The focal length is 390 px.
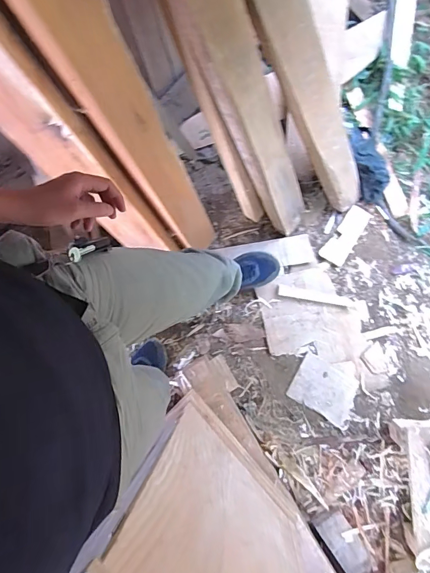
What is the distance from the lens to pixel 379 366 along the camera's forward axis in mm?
1352

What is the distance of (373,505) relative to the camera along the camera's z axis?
4.454 ft

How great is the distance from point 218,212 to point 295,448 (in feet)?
2.732

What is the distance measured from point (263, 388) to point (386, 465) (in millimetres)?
453

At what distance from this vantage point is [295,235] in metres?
1.380

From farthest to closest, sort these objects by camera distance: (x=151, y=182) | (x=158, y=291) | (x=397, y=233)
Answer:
(x=397, y=233) → (x=151, y=182) → (x=158, y=291)

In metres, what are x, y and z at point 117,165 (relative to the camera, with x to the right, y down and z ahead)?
(-0.232, -0.294, 0.891)

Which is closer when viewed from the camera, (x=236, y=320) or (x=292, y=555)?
(x=292, y=555)

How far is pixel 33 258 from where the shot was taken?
521 millimetres

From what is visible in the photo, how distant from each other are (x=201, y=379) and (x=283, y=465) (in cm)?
37.5

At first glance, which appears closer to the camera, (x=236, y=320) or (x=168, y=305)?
(x=168, y=305)

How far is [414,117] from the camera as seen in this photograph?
127.2 cm

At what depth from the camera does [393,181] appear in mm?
1320

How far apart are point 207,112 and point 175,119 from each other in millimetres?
410

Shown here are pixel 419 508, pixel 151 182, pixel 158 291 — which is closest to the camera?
pixel 158 291

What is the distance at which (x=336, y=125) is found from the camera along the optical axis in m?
1.010

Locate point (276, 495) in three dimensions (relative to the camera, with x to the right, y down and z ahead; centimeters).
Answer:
(18.1, 58.7, 124.3)

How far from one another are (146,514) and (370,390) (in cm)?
93.4

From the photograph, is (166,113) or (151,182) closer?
(151,182)

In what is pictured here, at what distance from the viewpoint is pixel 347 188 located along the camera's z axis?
1260mm

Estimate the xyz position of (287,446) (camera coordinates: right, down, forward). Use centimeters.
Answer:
(23.5, 49.7, 135.3)

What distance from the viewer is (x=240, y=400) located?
1367 millimetres

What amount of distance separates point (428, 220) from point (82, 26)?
4.111ft
